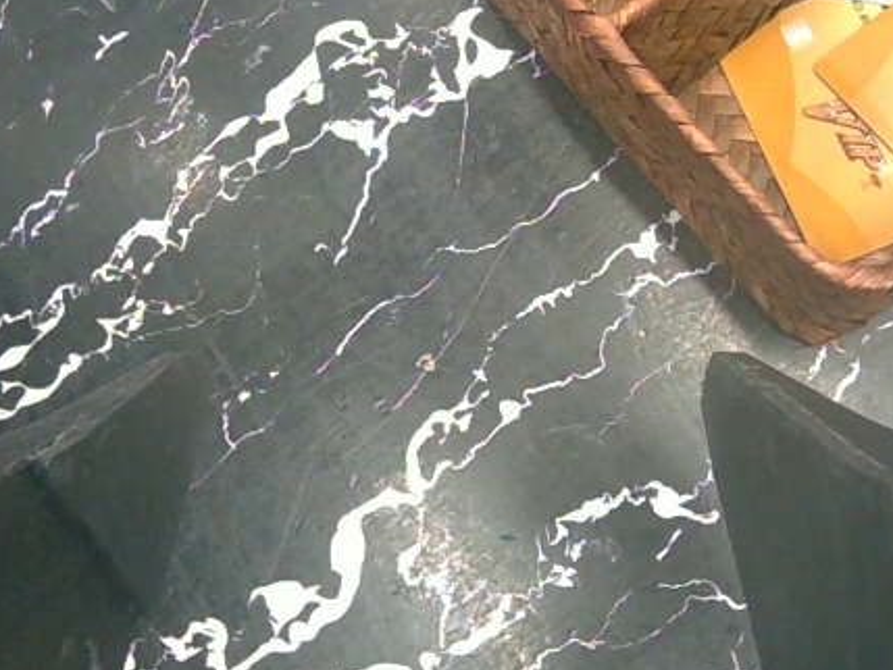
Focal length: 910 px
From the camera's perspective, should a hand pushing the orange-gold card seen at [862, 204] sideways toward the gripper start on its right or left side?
right
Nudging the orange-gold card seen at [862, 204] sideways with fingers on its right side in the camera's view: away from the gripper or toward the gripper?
toward the gripper
